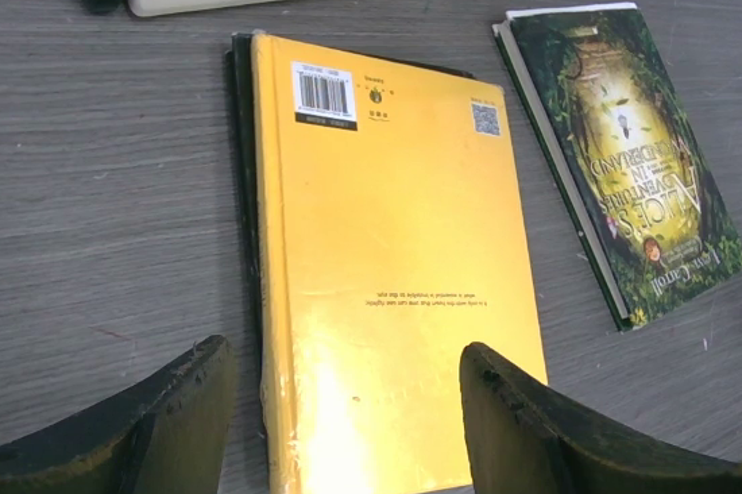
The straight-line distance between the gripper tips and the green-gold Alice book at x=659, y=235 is 33 cm.
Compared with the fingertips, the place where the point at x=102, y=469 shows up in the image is lower.
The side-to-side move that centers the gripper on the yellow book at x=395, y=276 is 2 cm right.
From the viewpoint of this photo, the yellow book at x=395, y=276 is 27 cm away.
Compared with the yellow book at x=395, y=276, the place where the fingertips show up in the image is lower.
